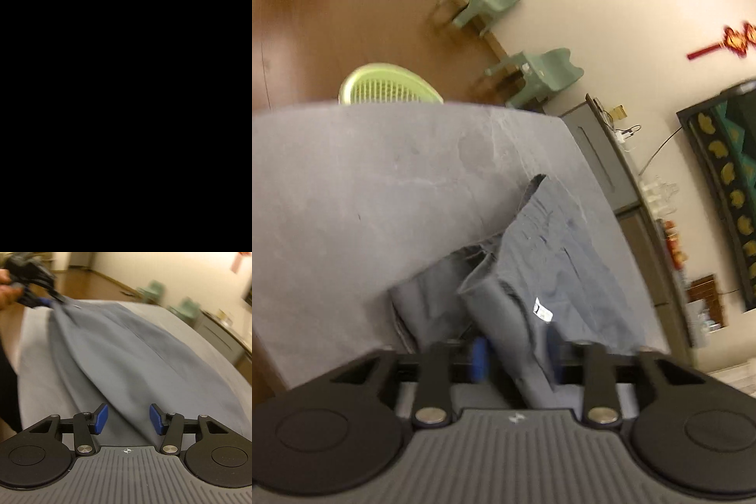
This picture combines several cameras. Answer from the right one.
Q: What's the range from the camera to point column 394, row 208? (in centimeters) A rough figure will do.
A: 19 centimeters
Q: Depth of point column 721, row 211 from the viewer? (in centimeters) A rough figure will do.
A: 142 centimeters
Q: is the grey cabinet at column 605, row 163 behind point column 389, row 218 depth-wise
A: yes
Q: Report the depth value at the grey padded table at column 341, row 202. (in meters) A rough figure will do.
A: 0.16 meters
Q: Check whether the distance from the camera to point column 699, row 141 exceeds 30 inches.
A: yes
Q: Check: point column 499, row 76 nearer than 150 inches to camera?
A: yes
